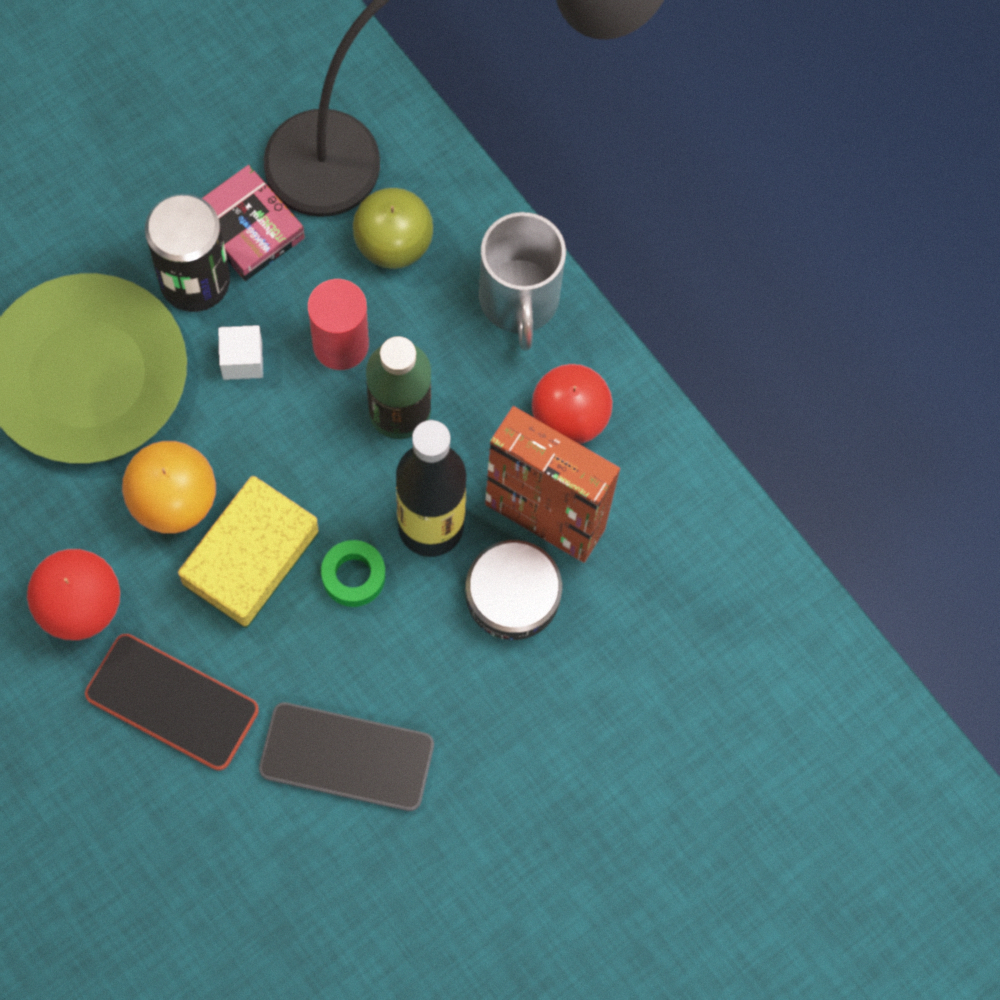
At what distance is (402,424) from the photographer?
6.666 ft

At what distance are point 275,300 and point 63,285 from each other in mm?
196

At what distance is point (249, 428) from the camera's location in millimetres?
2068

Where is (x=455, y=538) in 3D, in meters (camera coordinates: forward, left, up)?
(2.014, 0.040, -0.034)

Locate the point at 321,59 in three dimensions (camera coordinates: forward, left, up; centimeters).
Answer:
(219.0, 17.3, 42.8)

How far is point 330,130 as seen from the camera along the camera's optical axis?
2.146 metres

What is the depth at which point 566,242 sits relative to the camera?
280.1 cm

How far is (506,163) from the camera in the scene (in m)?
2.833

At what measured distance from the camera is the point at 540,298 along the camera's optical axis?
2039 millimetres

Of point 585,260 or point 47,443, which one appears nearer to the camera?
point 47,443

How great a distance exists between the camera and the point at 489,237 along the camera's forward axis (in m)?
2.036

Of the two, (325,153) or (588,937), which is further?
(325,153)

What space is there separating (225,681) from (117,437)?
0.811 feet

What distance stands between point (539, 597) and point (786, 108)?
110.7 cm

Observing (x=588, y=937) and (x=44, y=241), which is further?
(x=44, y=241)

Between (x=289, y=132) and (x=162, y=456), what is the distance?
0.365 meters

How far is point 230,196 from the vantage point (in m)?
2.111
